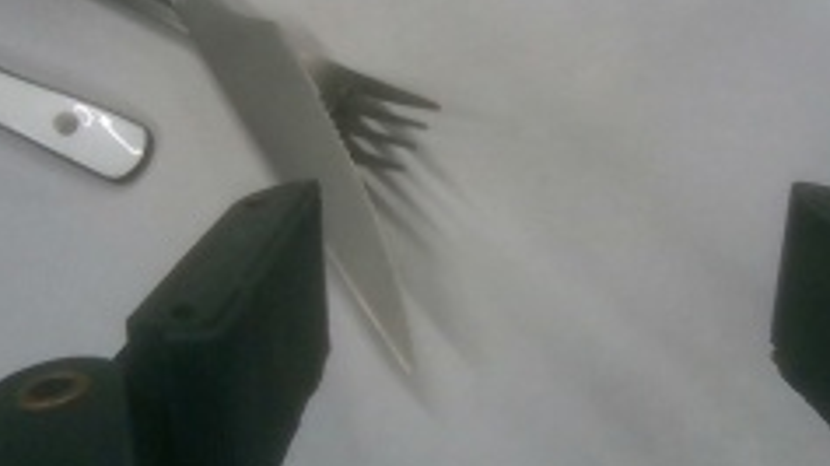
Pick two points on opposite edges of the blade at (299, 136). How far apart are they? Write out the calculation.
Physical span ≈ 9.5 cm
Edge pixels: (213, 1), (402, 297)
Span in pixels = √((402 - 213)² + (297 - 1)²) = 351 px
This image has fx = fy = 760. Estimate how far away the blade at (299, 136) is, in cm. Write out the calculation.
Depth = focal length · physical span / span in pixels = 760 · 9.5 / 351 = 20.6 cm
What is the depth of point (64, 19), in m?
0.219
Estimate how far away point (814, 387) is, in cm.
9.1
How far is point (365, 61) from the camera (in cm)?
20.5
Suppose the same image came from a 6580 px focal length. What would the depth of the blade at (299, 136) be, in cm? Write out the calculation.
Depth = focal length · physical span / span in pixels = 6580 · 9.5 / 351 = 178.1 cm
